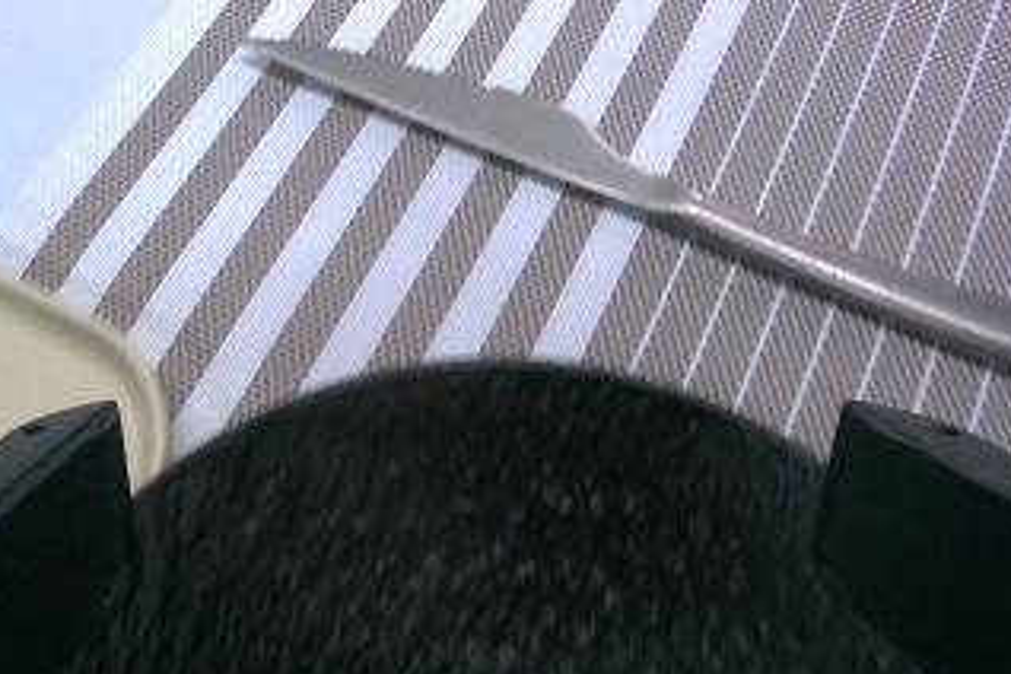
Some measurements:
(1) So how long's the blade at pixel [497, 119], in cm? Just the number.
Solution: 10.5
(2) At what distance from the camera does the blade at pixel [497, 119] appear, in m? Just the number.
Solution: 0.184
